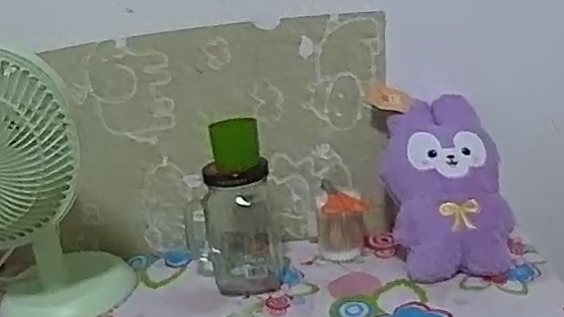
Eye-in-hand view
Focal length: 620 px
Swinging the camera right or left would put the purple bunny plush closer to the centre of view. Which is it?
right
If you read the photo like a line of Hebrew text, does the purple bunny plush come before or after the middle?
before
